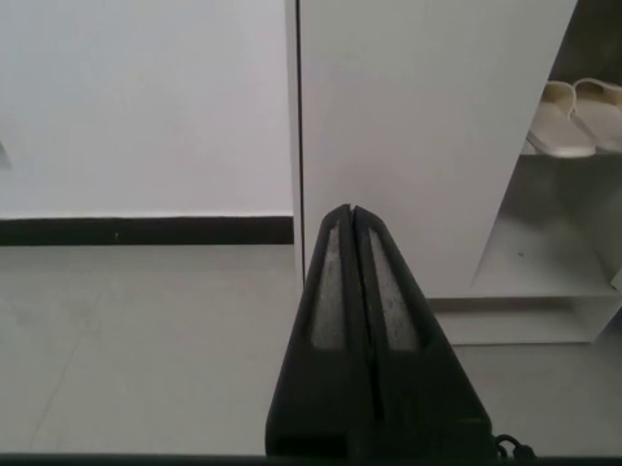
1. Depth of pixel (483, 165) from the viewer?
About 540 millimeters from the camera.
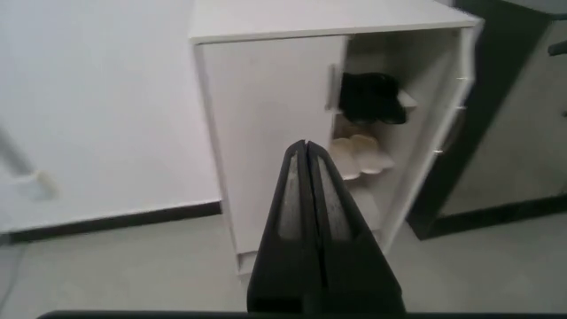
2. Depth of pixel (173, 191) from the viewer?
About 1138 millimeters from the camera.
